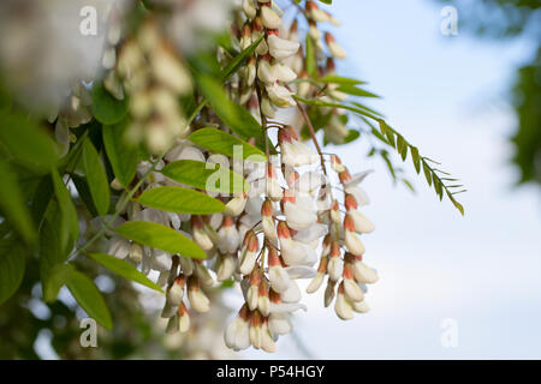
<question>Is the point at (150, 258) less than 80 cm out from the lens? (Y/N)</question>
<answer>Y</answer>
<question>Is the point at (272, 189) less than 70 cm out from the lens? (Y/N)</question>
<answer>Y</answer>
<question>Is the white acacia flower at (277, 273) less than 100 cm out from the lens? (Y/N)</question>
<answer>Y</answer>
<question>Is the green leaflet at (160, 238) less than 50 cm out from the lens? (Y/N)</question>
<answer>Y</answer>
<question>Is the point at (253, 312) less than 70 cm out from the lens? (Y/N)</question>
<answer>Y</answer>
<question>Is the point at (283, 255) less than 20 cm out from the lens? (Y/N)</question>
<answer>N</answer>
